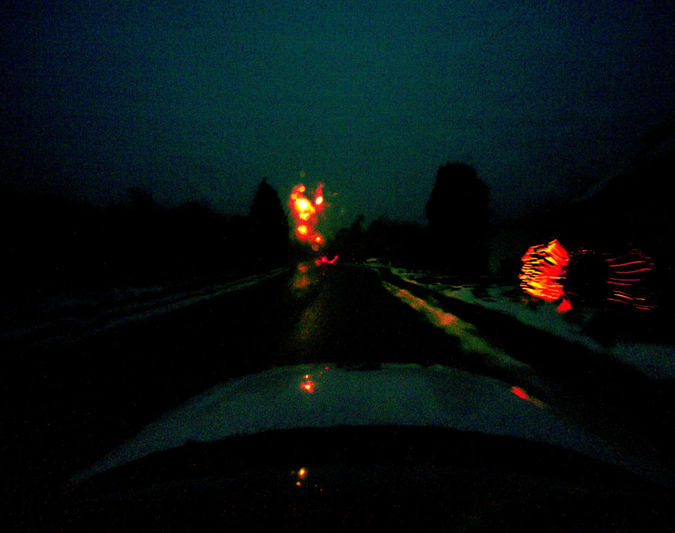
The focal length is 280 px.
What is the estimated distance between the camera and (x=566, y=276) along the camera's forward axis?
7838 millimetres

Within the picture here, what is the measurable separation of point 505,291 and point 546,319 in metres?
3.08

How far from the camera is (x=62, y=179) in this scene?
8813 mm

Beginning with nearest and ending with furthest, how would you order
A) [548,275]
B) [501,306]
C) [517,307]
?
[517,307] < [501,306] < [548,275]

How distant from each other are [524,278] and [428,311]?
563 centimetres

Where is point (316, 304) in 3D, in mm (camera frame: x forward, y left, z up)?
(9362, 705, -1234)

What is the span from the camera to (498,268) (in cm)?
1565

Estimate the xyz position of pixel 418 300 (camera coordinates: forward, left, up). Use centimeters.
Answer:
(877, -256, -104)

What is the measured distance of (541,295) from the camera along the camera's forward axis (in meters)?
8.94

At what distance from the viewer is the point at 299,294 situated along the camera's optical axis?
11.8 meters

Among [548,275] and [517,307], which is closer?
[517,307]

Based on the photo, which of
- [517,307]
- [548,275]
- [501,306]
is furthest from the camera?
[548,275]

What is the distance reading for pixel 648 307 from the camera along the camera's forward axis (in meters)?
7.01

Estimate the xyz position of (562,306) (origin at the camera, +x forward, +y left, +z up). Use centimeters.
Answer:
(640, -536, -94)

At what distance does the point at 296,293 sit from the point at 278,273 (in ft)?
42.0

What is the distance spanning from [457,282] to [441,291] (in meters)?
2.05

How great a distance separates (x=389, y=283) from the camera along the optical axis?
14.5 metres

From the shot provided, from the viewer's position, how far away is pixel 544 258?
29.8 ft

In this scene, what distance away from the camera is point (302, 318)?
730cm

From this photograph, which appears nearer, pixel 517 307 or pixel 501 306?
pixel 517 307

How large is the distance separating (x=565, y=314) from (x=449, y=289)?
565cm

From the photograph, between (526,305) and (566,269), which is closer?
(526,305)

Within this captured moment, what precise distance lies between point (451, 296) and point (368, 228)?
49856 mm
